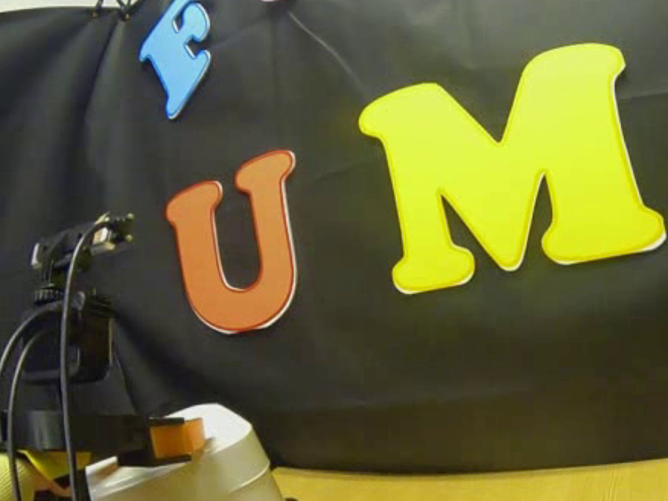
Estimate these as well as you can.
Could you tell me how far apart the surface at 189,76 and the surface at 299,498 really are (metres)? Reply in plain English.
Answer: approx 0.951 m
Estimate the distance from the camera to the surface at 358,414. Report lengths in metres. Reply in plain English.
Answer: Close to 0.740 m.
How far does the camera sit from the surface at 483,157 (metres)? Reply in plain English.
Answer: Its depth is about 0.596 m.
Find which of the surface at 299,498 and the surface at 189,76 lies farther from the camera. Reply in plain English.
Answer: That would be the surface at 189,76.
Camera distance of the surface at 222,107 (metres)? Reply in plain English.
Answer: 0.900 m.
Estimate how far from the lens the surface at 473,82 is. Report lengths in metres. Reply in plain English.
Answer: Estimated at 0.609 m.
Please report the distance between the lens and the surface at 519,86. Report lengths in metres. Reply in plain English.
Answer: 0.567 m from the camera.
